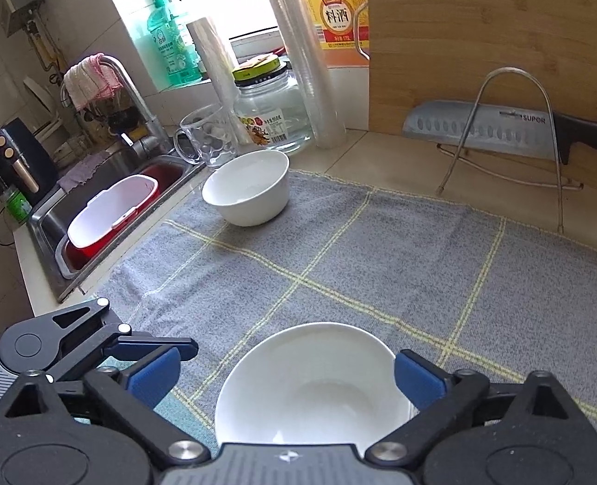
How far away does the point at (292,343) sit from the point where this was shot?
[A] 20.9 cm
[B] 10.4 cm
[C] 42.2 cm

A

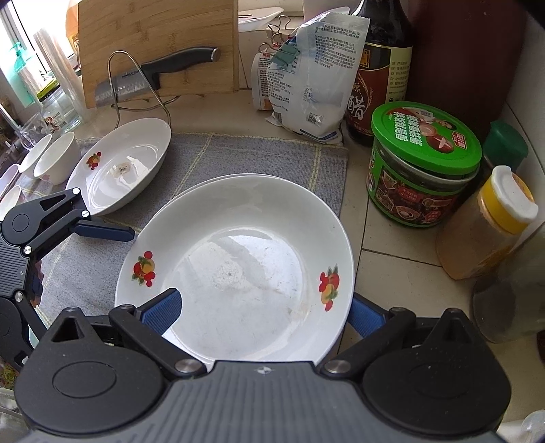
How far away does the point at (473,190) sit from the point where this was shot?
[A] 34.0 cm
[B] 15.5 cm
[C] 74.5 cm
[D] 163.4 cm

B

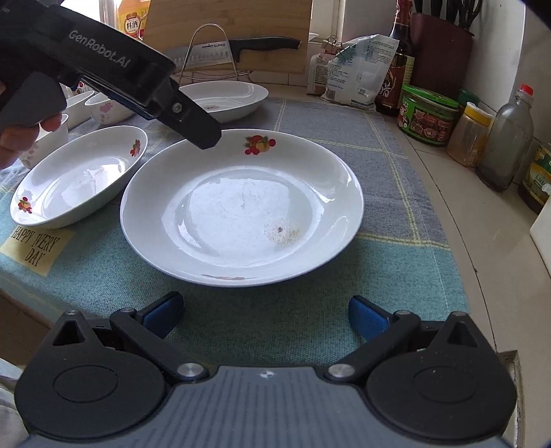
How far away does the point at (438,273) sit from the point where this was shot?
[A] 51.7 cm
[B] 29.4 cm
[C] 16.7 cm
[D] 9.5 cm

C

